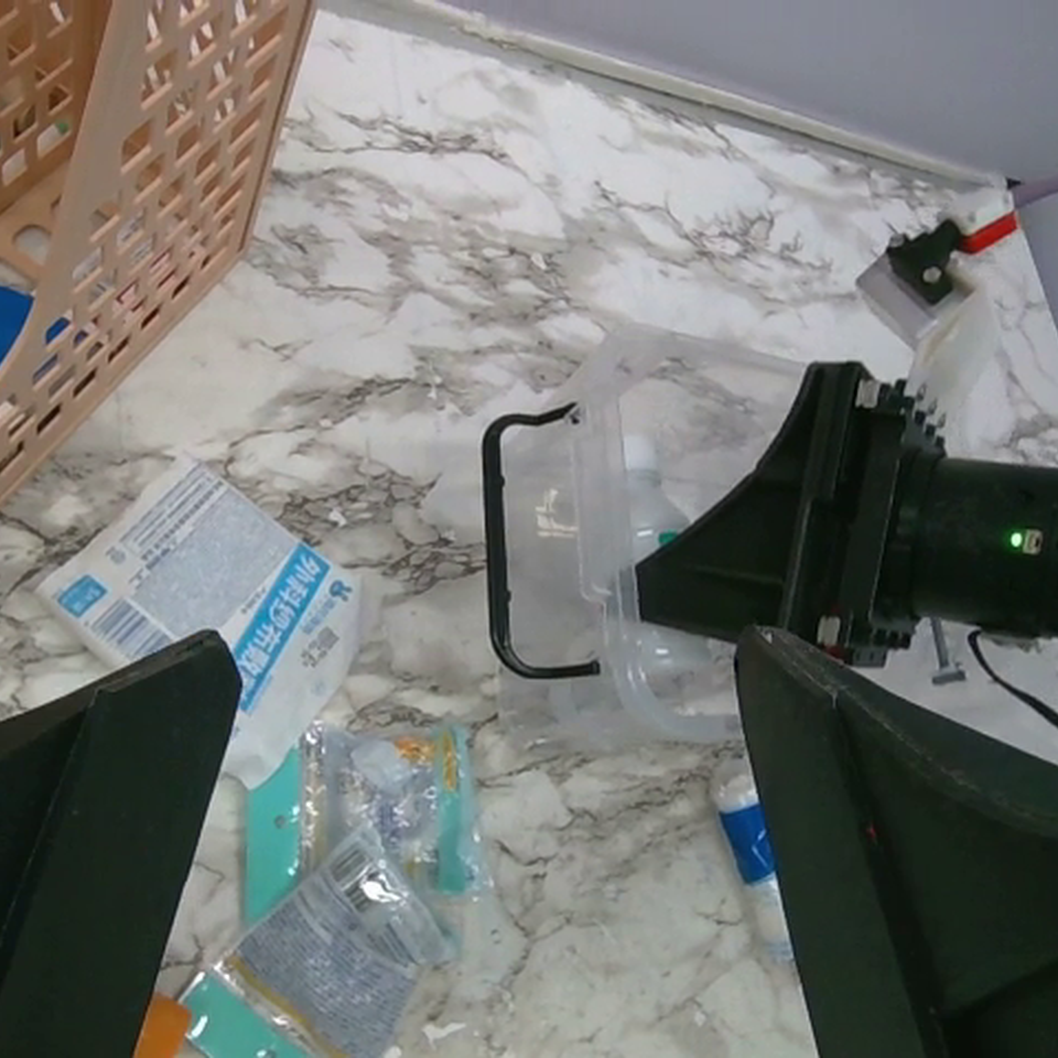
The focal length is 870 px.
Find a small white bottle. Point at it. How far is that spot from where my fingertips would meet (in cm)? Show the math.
Where the fingertips would meet: at (484, 648), depth ≈ 14.9 cm
Small white bottle: at (735, 792), depth ≈ 42.7 cm
Forward = object depth − fingertip depth = 42.7 − 14.9 = 27.8 cm
Right of the fingertips ≈ 11.1 cm
Down from the fingertips ≈ 10.6 cm
Distance = √(forward² + right² + down²) = √(27.8² + 11.1² + 10.6²) = 31.8 cm
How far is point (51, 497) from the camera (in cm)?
34.7
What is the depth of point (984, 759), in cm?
8.8
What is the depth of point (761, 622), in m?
0.300
